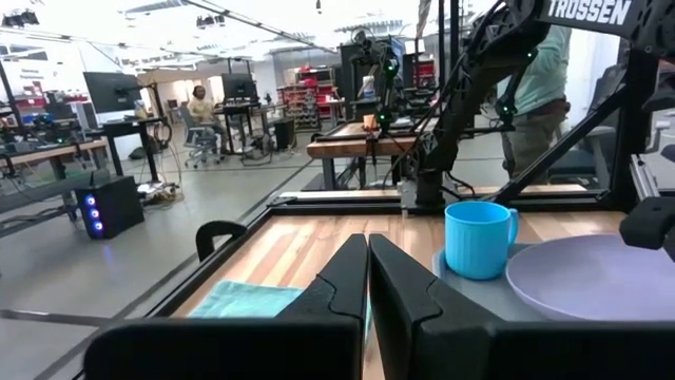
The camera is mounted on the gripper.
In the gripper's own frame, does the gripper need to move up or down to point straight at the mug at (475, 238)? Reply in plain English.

In the gripper's own frame, the vertical direction toward the mug at (475, 238) is down.

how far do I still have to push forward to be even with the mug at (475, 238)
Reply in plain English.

To be level with the mug at (475, 238), the gripper must still advance 31.2 cm.

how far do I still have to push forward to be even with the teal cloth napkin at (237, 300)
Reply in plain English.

To be level with the teal cloth napkin at (237, 300), the gripper must still advance 30.6 cm.

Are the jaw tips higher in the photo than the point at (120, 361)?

Yes.

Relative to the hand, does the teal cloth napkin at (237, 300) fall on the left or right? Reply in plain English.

The teal cloth napkin at (237, 300) lies to the gripper's left.

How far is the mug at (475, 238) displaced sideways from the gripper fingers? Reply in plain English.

For the fingers to line up with the mug at (475, 238), the hand should shift 16.9 cm right.

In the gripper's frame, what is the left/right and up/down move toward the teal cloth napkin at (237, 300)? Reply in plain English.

The in-plane displacement from the gripper axis to the teal cloth napkin at (237, 300) amounts to 15.6 cm left and 25.3 cm down.

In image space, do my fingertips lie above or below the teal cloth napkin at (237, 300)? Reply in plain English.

The fingertips appear above the teal cloth napkin at (237, 300) in the photo.

